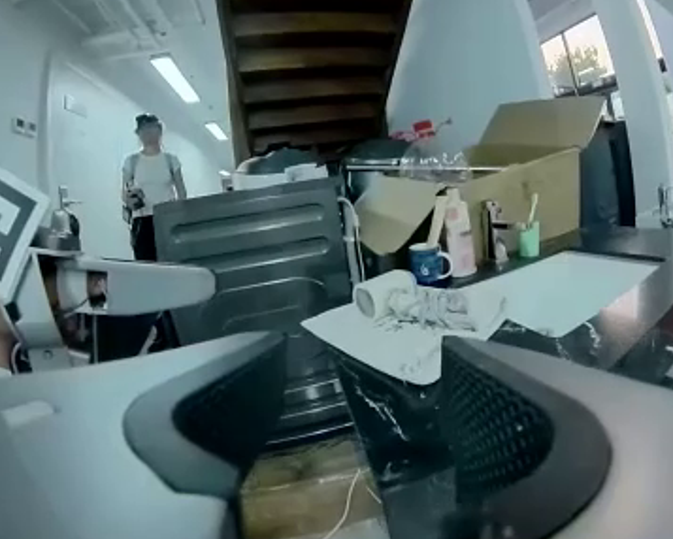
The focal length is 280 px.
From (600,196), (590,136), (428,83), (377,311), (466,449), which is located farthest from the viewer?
(428,83)

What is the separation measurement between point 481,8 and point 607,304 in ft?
4.945

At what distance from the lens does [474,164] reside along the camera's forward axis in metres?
1.138

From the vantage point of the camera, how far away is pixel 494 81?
1.082 meters

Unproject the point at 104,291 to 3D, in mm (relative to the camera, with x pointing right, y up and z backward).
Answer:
(-147, -21, -161)

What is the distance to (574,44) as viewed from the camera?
2.727 metres

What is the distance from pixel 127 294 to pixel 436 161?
84.4cm

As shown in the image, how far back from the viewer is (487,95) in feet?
3.807

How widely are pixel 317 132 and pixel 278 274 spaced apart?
6.580 feet

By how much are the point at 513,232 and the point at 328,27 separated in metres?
1.735

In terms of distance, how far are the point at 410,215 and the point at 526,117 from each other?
2.591ft

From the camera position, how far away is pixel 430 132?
2.703 feet

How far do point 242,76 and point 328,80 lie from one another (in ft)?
2.214

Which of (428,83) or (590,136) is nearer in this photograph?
(590,136)

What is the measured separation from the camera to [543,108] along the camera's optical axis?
0.853 meters

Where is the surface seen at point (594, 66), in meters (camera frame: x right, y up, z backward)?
(4.020, 2.877, -2.624)

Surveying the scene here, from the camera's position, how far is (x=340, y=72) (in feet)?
6.002

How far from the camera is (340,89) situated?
1.936 meters

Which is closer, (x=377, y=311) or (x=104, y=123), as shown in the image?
(x=377, y=311)

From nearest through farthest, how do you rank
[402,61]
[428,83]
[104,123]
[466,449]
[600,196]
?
[466,449]
[600,196]
[428,83]
[402,61]
[104,123]

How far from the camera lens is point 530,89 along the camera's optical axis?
0.911 metres

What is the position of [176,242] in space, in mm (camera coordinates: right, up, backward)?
(-427, 57, -718)

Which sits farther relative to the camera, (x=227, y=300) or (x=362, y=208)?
(x=362, y=208)
